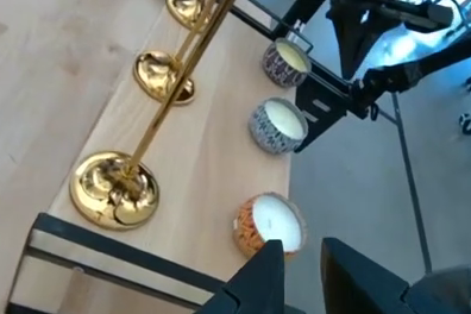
Q: Scanning the photo from top to bottom, which of the cup or the pale candle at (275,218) would you reach first?
A: the cup
Q: If a gradient fades the image to black at its bottom edge, which of the pale candle or the cup would be dimmed more?
A: the pale candle
